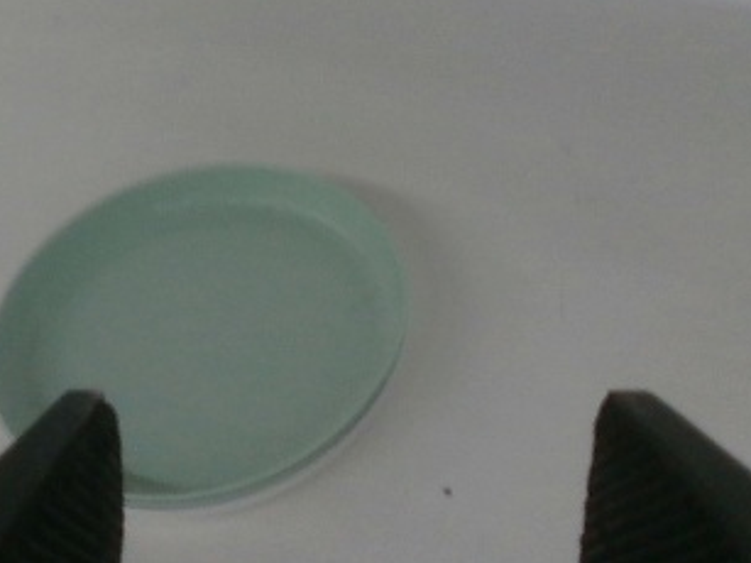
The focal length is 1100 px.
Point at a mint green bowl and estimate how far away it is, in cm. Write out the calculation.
Pixel: (206, 302)
Opposite edges: (14, 429), (388, 242)
Size in pixels = sqrt((388 - 14)**2 + (429 - 242)**2) = 418 px
Actual size ~ 18.4 cm
Distance from the camera = focal length * actual size / size in pixels = 1100 * 18.4 / 418 = 48.4 cm
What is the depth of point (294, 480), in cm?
45.0
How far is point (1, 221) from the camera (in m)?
0.574
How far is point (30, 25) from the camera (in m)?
0.681
